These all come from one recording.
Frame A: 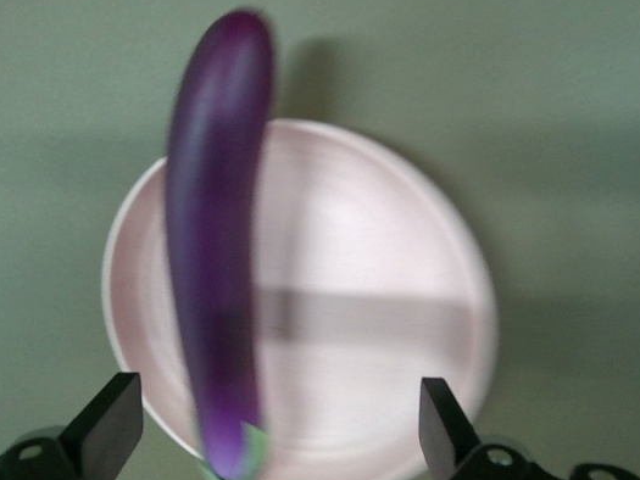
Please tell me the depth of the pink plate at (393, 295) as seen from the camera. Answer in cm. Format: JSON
{"answer_cm": 23.8}
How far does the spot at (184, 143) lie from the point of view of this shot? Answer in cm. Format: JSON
{"answer_cm": 18.5}
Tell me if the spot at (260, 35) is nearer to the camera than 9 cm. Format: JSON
{"answer": false}
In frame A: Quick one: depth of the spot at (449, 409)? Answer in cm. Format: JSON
{"answer_cm": 13.0}
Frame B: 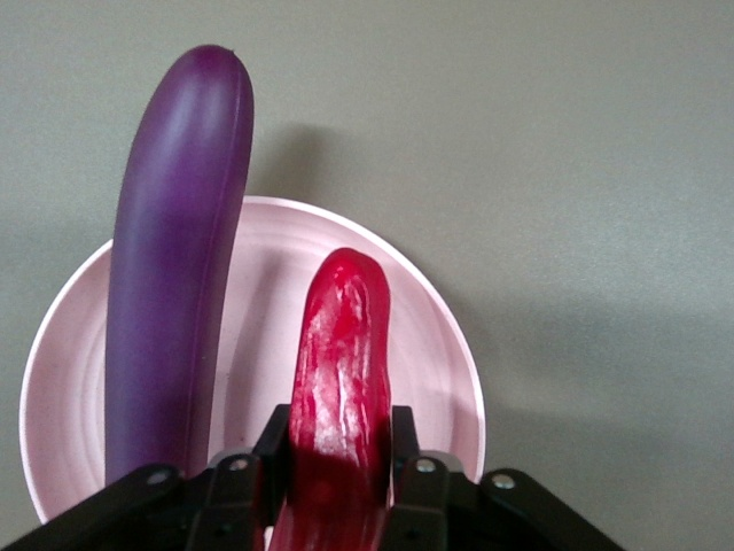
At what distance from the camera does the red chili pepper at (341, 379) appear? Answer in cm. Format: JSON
{"answer_cm": 13.6}
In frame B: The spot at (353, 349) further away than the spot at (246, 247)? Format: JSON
{"answer": false}
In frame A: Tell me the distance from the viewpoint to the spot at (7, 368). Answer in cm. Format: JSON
{"answer_cm": 32.6}
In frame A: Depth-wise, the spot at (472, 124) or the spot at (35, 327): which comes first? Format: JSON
{"answer": "spot at (472, 124)"}
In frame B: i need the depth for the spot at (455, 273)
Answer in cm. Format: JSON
{"answer_cm": 20.7}
